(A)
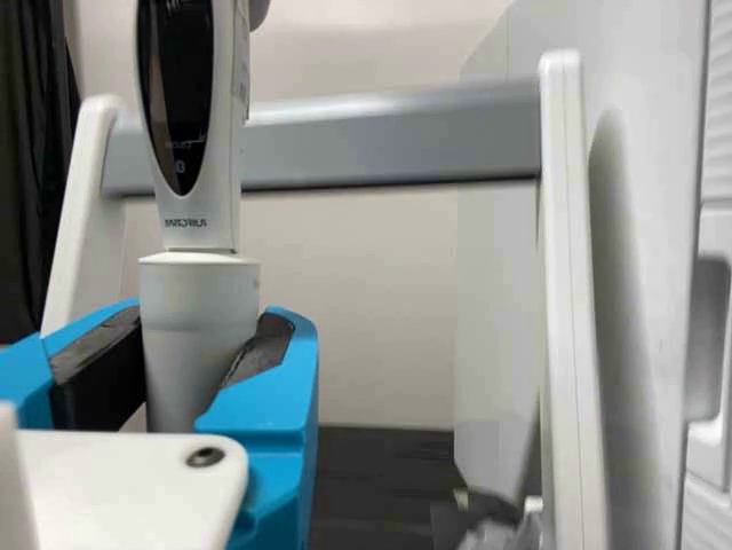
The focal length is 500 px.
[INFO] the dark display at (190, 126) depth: 0.108 m
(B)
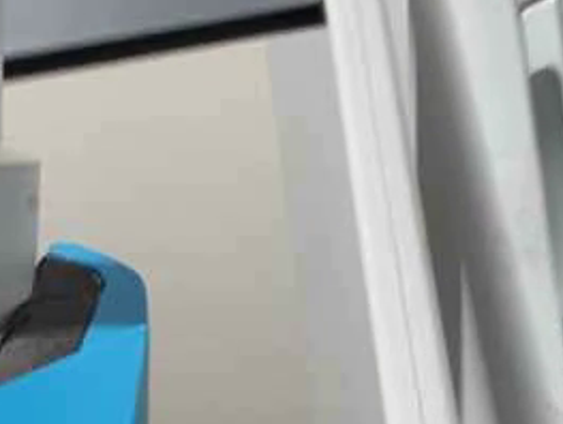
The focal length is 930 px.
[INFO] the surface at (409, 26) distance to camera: 0.359 m
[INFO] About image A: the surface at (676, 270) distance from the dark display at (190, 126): 0.206 m
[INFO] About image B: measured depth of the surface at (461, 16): 0.315 m
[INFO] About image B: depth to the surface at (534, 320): 0.293 m
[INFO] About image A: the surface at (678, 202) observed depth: 0.216 m
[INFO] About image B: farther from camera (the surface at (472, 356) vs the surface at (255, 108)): the surface at (255, 108)
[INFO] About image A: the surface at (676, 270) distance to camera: 0.218 m
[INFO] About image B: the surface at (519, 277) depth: 0.298 m
